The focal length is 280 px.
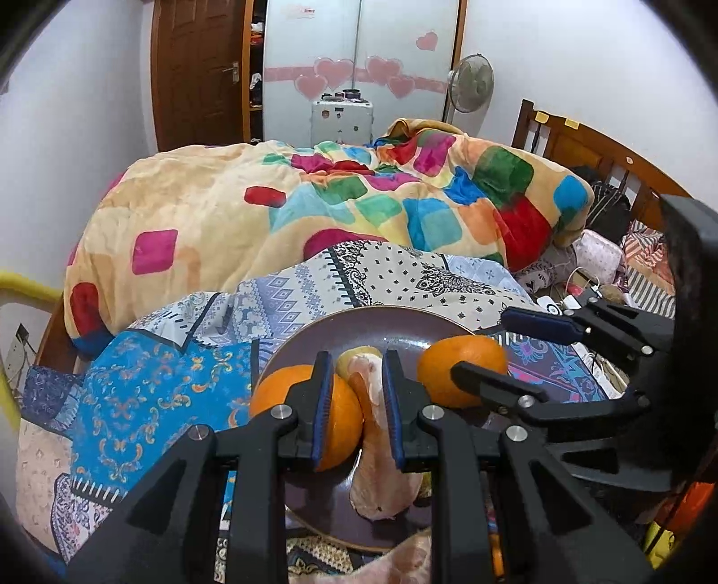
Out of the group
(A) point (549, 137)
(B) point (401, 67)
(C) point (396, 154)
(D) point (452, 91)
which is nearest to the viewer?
(C) point (396, 154)

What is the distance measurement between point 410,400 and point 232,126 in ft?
8.307

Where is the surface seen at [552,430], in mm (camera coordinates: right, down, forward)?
(81, 59, 84)

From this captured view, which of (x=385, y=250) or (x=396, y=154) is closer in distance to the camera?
(x=385, y=250)

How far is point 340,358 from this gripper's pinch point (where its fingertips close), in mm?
61

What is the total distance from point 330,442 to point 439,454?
3.20 inches

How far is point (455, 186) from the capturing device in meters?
0.655

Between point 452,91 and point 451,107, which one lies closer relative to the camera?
point 452,91

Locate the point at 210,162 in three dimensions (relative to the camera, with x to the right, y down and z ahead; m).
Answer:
(-0.399, -0.338, 0.601)

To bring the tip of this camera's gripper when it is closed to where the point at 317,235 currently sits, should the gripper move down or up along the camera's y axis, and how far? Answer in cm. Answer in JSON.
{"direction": "up", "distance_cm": 11.0}

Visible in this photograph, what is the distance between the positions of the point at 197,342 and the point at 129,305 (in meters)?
0.190

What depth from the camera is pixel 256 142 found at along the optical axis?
5.348ft

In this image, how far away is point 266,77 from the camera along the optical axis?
1.327m

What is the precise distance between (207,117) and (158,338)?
2.366m

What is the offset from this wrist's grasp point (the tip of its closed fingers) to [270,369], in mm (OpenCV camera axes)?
(-66, 24, 61)

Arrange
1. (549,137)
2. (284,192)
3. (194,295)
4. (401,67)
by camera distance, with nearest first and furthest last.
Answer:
(194,295) → (284,192) → (549,137) → (401,67)

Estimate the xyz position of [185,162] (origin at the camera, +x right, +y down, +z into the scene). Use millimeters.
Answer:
(-431, -313, 529)

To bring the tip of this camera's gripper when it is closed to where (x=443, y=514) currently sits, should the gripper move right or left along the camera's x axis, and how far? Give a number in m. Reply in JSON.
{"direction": "right", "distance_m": 0.018}

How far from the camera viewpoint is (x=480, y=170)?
609 mm

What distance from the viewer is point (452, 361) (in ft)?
0.534

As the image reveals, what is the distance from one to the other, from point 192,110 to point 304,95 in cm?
109.0

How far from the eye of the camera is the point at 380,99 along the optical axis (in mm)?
1611

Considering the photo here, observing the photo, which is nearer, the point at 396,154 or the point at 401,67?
the point at 396,154

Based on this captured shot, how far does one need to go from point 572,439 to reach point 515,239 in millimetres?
520

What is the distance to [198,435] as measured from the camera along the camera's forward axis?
0.060 meters

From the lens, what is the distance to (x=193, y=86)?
150.5 cm

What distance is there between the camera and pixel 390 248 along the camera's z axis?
0.407 meters
